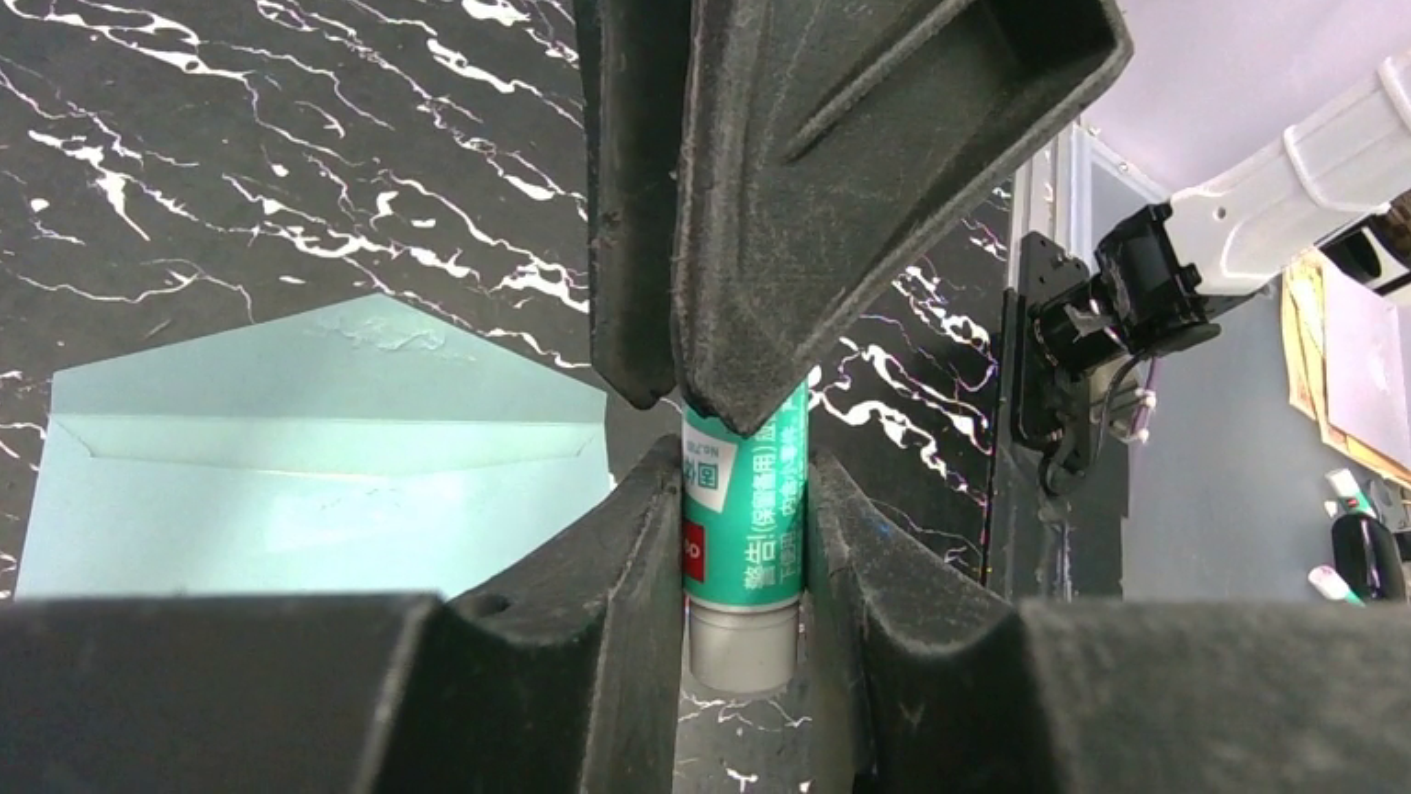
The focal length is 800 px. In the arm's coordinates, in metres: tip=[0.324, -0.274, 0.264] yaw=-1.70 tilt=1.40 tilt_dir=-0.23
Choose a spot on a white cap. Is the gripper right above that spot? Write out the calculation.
White cap: at (741, 642)
Spot straight below the gripper: (475, 641)
Offset right in the picture ≈ -0.008 m, after correcting for the viewing angle (in raw pixels, the point is right of the landing spot)
Offset up in the picture ≈ -0.036 m
Picture right, in the arm's axes = (cos(yaw), sin(yaw)) = (cos(-1.70), sin(-1.70)) = (-0.129, -0.992)
Picture up, in the arm's axes = (-sin(yaw), cos(yaw)) = (0.992, -0.129)
Move = offset right × picture right + offset up × picture up = -0.008 × (-0.129, -0.992) + (-0.036) × (0.992, -0.129) = (-0.035, 0.013) m
Goal = tip + move = (0.324, -0.274) + (-0.035, 0.013) = (0.289, -0.261) m
Length of the move = √((-0.035)² + 0.013²) = 0.037 m
Lined up (within 0.02 m)? 0.037 ≥ 0.02, so no
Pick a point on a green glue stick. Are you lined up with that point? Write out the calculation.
Green glue stick: at (746, 473)
Spot straight below the gripper: (475, 641)
Offset right in the picture ≈ -0.015 m, after correcting for the viewing angle (in raw pixels, the point is right of the landing spot)
Offset up in the picture ≈ -0.016 m, after correcting for the viewing angle (in raw pixels, the point is above the landing spot)
Picture right, in the arm's axes = (cos(yaw), sin(yaw)) = (cos(-1.70), sin(-1.70)) = (-0.129, -0.992)
Picture up, in the arm's axes = (-sin(yaw), cos(yaw)) = (0.992, -0.129)
Move = offset right × picture right + offset up × picture up = -0.015 × (-0.129, -0.992) + (-0.016) × (0.992, -0.129) = (-0.014, 0.017) m
Goal = tip + move = (0.324, -0.274) + (-0.014, 0.017) = (0.310, -0.257) m
Length of the move = √((-0.014)² + 0.017²) = 0.022 m
Lined up (within 0.02 m)? 0.022 ≥ 0.02, so no
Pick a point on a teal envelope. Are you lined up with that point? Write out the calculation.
Teal envelope: at (331, 449)
Spot straight below the gripper: (475, 641)
Offset right in the picture ≈ -0.073 m
Offset up in the picture ≈ 0.072 m
Picture right, in the arm's axes = (cos(yaw), sin(yaw)) = (cos(-1.70), sin(-1.70)) = (-0.129, -0.992)
Picture up, in the arm's axes = (-sin(yaw), cos(yaw)) = (0.992, -0.129)
Move = offset right × picture right + offset up × picture up = -0.073 × (-0.129, -0.992) + 0.072 × (0.992, -0.129) = (0.081, 0.063) m
Goal = tip + move = (0.324, -0.274) + (0.081, 0.063) = (0.405, -0.211) m
Length of the move = √(0.081² + 0.063²) = 0.103 m
Lined up (within 0.02 m)? 0.103 ≥ 0.02, so no
